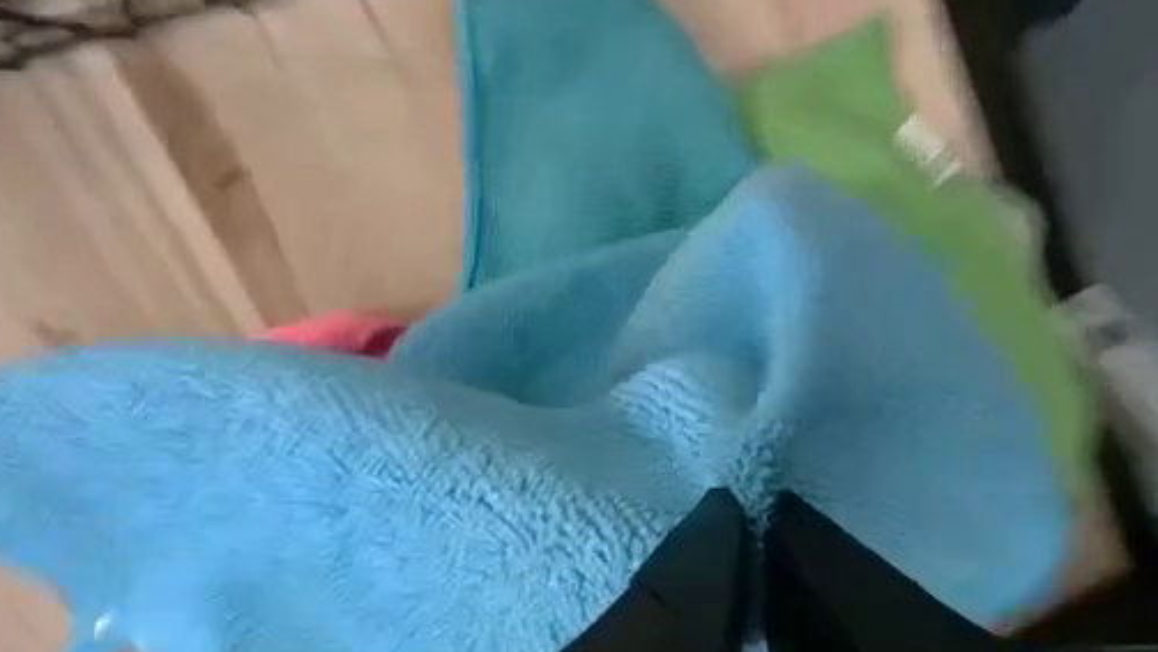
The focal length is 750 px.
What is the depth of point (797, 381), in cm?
12.2
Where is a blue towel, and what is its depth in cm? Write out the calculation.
Pixel: (604, 127)
Edges: (465, 131), (739, 122)
Apparent span = √((739 - 465)² + (131 - 122)²) = 274 px
True span ≈ 7.9 cm
Distance = focal length · true span / apparent span = 750 · 7.9 / 274 = 21.6 cm
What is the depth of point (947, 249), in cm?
21.9
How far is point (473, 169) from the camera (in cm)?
21.5
